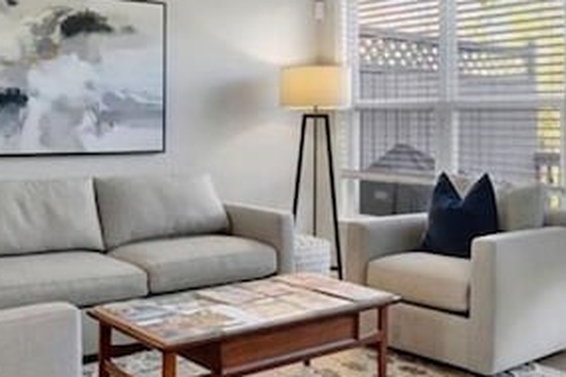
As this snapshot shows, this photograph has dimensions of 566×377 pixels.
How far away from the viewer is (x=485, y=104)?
4.62 metres

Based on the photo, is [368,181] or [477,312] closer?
[477,312]

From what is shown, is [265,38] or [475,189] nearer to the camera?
[475,189]

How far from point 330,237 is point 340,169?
0.52 metres

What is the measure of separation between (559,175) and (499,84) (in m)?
0.66

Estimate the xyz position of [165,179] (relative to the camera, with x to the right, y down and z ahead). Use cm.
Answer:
(-71, -6, 448)

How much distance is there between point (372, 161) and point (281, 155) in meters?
0.66

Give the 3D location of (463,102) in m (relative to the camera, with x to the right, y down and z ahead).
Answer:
(1.14, -0.55, 4.74)

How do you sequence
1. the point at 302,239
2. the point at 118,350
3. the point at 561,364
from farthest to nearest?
1. the point at 302,239
2. the point at 561,364
3. the point at 118,350

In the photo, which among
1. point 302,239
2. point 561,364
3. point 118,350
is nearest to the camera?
point 118,350

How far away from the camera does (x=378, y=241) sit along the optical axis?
395 cm

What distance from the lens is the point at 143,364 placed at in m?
3.54

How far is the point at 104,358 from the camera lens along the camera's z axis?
9.41 feet

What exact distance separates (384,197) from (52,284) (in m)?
2.68

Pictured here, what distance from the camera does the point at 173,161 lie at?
15.9 ft

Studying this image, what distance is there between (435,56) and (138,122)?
1981 mm

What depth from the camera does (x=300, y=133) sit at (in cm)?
558

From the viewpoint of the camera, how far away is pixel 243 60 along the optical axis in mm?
5178

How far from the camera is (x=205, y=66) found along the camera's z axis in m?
4.96

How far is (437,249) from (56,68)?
7.74 ft

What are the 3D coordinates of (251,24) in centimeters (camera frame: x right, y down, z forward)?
(-23, -117, 520)

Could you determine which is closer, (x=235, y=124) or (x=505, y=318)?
(x=505, y=318)

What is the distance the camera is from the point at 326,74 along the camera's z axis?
195 inches
